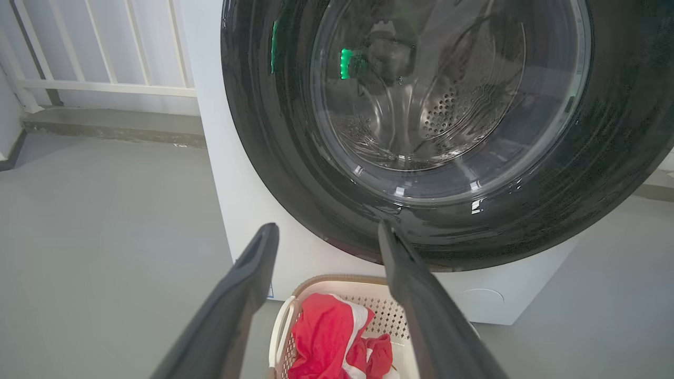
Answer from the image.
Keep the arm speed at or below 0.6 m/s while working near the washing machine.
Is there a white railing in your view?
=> Yes, there is a white railing at the upper left.
How much farther from the viewer is the white railing seen at (105, 85) than the basket seen at (337, 287) in centimeters? A rough figure will do. Say it as you would aloud.
=> Fifty-seven centimetres.
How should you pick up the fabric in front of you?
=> Pinch a loose fold and lift gently.
Quick one: depth of the door seen at (295, 158) in centimeters? A rough figure will do. Say it as you would aloud.
=> Thirty-three centimetres.
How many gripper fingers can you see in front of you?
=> Two gripper fingers.
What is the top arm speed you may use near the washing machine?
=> The top arm speed is 0.6 m/s.
